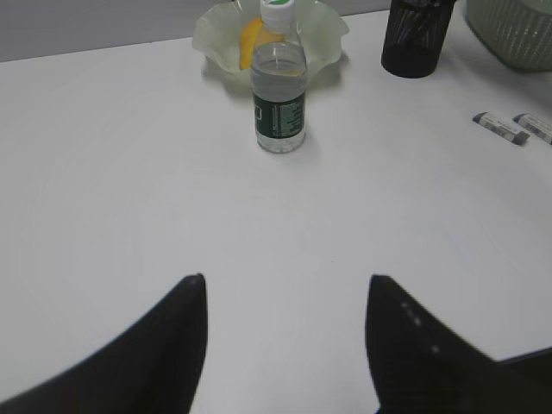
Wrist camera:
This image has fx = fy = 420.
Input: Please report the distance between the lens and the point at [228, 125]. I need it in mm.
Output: 533
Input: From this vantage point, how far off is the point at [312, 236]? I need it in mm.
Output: 418
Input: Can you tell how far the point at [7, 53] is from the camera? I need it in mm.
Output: 628
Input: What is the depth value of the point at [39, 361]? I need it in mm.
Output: 343
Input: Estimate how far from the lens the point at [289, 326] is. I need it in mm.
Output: 359
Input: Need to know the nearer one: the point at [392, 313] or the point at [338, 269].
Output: point at [392, 313]
